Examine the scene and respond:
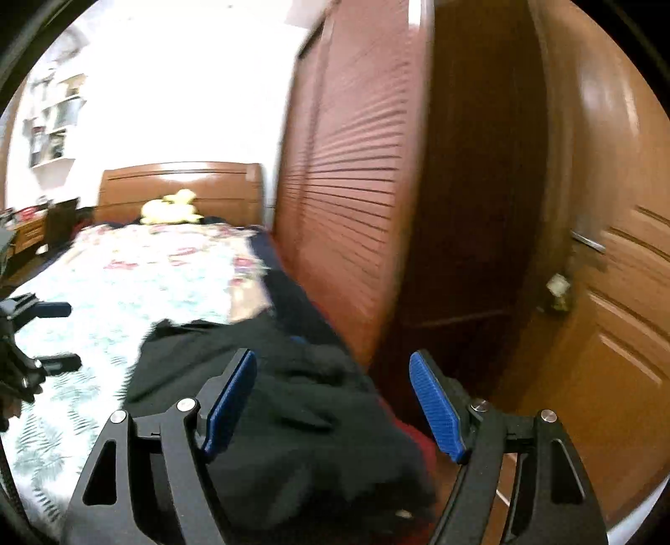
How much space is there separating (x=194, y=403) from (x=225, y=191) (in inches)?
80.35

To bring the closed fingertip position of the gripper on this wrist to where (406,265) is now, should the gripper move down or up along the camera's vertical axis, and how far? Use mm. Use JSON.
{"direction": "up", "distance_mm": 77}

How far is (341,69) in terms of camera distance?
2.353 ft

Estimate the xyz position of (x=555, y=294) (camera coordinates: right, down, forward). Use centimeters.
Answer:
(66.7, 2.7, 59.3)

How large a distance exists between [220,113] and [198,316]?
187.8 centimetres

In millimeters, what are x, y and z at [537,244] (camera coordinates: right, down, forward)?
(644, -133, 654)

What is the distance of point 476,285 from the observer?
2.075 feet

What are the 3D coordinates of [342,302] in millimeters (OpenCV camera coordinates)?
(12, 47, 736)

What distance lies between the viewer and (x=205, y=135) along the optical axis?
160.8 cm

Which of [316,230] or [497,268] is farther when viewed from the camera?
[316,230]

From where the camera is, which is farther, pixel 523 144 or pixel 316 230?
pixel 316 230

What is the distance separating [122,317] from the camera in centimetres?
47.3

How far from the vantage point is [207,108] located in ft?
4.977

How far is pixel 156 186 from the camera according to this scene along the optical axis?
1.499m

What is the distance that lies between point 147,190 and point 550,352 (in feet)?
8.061

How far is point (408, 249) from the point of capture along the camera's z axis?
0.510 meters

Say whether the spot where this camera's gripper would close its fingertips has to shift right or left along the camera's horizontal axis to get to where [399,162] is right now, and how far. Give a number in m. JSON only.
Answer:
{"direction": "right", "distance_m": 0.126}

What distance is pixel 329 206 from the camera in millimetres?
824

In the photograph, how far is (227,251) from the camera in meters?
0.907

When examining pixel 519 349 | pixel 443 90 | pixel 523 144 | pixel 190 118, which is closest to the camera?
pixel 443 90

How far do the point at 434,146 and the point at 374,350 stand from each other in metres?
0.463

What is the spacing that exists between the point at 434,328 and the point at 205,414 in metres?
0.623

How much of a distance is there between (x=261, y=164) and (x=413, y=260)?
1.837 meters

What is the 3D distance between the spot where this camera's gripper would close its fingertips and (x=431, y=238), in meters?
0.460

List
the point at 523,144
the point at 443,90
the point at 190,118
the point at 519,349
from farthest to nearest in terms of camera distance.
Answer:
the point at 190,118, the point at 519,349, the point at 523,144, the point at 443,90

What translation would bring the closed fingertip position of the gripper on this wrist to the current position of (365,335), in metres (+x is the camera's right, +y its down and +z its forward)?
(0.065, 0.083, 0.491)

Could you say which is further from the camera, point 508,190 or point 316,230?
point 316,230
